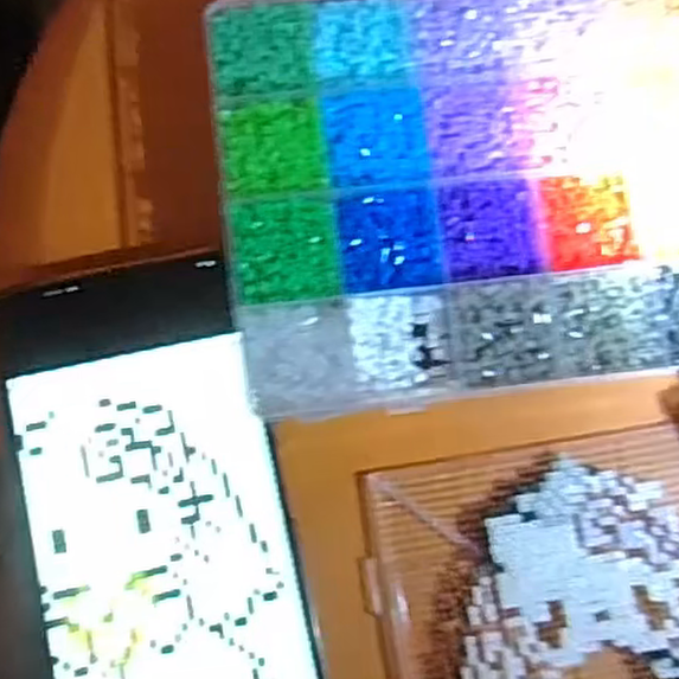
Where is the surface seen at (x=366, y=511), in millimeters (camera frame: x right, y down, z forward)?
(8, 54, 271)

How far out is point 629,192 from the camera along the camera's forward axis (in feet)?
0.868

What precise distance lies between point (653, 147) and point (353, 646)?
7.06 inches

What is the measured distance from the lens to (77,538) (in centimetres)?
24.9

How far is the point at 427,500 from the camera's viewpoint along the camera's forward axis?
27.2 cm

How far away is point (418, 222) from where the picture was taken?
26.0 cm

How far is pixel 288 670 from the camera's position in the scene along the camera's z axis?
251 millimetres

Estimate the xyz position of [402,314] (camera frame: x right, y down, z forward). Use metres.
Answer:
(0.019, -0.008, 0.259)

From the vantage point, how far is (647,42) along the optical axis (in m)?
0.270

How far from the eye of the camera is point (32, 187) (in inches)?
10.79

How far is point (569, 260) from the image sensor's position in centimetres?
26.1

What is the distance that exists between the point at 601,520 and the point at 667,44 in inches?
6.02

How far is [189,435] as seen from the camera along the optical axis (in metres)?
0.257

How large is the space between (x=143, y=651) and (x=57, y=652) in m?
0.024

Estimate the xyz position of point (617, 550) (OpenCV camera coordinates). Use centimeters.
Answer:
(8.6, 6.5, 26.8)

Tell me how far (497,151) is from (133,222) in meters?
0.118

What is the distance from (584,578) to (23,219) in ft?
0.686

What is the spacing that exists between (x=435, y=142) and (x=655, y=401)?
0.365 feet
